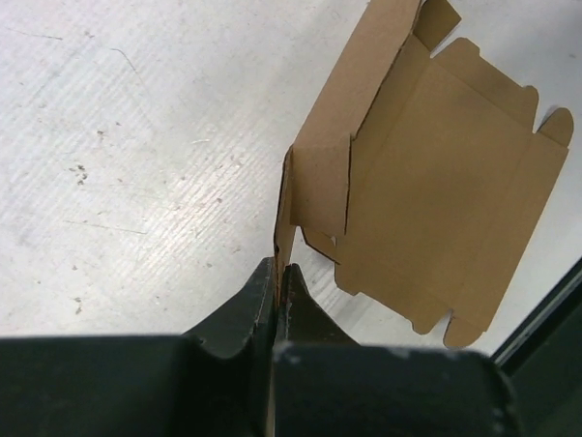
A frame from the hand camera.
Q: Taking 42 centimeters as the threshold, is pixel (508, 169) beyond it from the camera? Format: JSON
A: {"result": false}
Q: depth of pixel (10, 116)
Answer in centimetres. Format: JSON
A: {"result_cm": 22.1}
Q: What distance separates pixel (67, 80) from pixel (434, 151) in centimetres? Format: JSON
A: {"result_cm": 21.9}
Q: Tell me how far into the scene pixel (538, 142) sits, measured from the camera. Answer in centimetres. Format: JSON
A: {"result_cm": 23.2}
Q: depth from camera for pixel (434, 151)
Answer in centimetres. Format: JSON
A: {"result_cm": 22.5}
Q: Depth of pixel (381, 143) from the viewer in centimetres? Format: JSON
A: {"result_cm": 22.0}
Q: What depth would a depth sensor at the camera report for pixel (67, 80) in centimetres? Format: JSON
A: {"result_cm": 22.1}
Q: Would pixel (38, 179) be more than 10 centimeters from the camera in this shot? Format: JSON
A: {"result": true}
